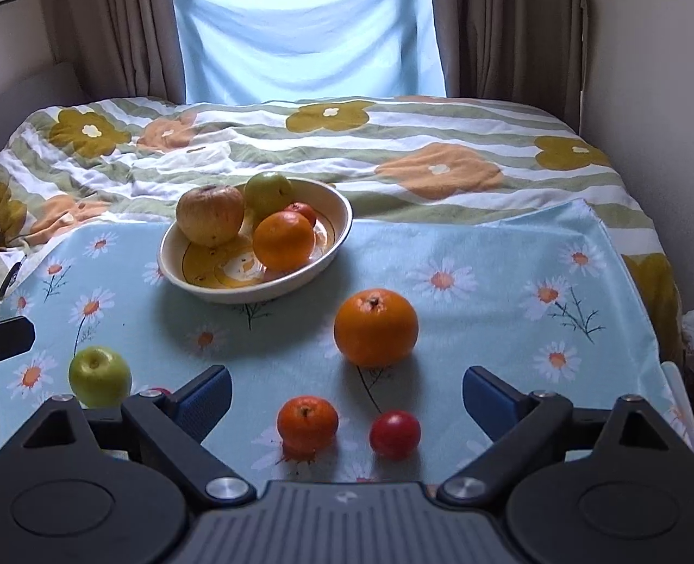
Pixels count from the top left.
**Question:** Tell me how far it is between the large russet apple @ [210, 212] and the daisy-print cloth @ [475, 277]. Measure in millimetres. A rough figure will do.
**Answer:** 264

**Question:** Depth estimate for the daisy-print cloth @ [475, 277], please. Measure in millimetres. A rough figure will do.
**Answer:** 366

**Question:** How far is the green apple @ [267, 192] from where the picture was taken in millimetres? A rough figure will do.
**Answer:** 429

